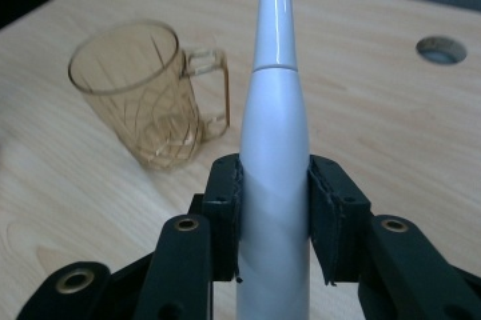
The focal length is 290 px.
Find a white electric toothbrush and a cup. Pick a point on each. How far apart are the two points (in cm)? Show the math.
White electric toothbrush: pixel (273, 290), depth ≈ 8.9 cm
Cup: pixel (131, 70), depth ≈ 23.6 cm
Gap in the image plane ≈ 15.3 cm
Depth gap = 23.6 − 8.9 = 14.7 cm
Distance = √(gap in the image plane² + depth gap²) = √(15.3² + 14.7²) = 21.2 cm
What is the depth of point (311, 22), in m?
0.363
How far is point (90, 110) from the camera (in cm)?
31.7
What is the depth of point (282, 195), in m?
0.090
